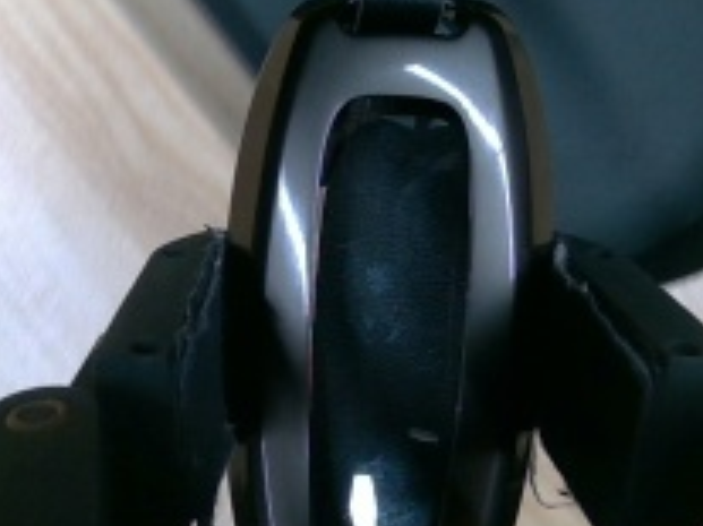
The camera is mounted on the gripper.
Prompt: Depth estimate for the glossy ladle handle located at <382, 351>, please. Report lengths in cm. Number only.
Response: 8.4

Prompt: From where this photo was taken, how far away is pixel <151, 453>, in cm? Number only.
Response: 7.0

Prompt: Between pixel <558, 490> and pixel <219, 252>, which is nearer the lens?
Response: pixel <219, 252>

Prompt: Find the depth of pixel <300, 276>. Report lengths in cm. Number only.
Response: 8.2

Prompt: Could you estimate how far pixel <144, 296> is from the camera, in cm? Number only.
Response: 7.9

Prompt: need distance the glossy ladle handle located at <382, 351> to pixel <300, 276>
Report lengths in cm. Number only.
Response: 1.3

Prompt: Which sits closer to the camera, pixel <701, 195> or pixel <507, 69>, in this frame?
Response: pixel <507, 69>

